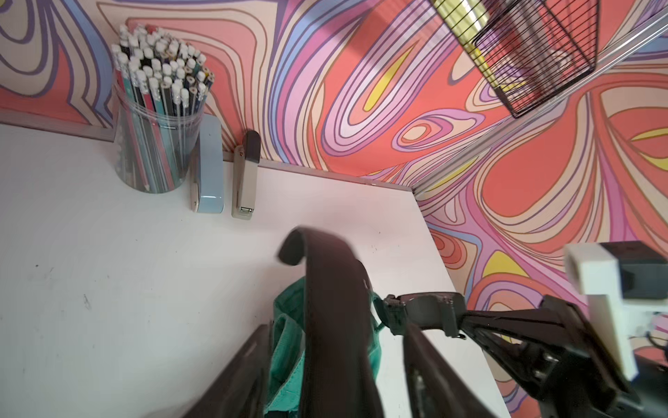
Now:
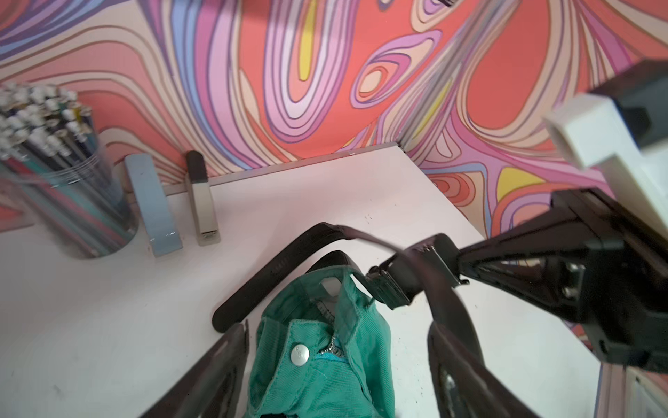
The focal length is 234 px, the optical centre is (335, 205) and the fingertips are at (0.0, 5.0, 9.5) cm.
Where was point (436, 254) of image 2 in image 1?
[451, 308]
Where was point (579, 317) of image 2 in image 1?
[539, 395]
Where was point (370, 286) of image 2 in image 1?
[384, 311]
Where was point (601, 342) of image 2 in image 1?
[551, 417]
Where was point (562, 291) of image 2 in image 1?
[533, 371]
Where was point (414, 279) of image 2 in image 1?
[423, 318]
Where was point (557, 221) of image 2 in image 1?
[547, 320]
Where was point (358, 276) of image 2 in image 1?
[376, 300]
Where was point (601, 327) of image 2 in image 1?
[555, 407]
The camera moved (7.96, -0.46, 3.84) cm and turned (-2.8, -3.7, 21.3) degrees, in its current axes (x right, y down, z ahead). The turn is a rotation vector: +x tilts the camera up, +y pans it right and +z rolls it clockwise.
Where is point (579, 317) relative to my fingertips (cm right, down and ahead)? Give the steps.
Same point in image 1: (539, 395)
Lens distortion: small, but non-square pixels can throw off triangulation
Estimated depth ~ 15.6 cm
Right of the camera ~ 16.4 cm
Down from the camera ~ 7.0 cm
Offset = (right, down, depth) - fingertips = (16.4, 7.0, 15.6) - (0.0, 5.0, 9.5) = (16.4, 2.0, 6.1) cm
Between the fingers? no
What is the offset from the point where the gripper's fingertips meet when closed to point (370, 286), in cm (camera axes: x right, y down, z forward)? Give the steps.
Same point in image 1: (384, 311)
Lens distortion: small
Without the rotation = (384, 311) rotated by (2.8, 3.7, -21.3) degrees = (432, 272)
Shift in x = 432 - 370 = 62 px
Pixels from centre = 432 - 335 = 97 px
Depth = (focal length * move right - pixels from centre * move ahead) / shift = (234 * 7.96 - 97 * 3.84) / 62 = (1862.64 - 372.48) / 62 = 1490.16 / 62 = 24.0 cm
Right of the camera ~ 3.6 cm
Down from the camera ~ 7.7 cm
Offset = (right, down, depth) - fingertips = (3.6, 7.7, 24.0) - (0.0, 5.0, 9.5) = (3.6, 2.7, 14.5) cm
Between the fingers? no
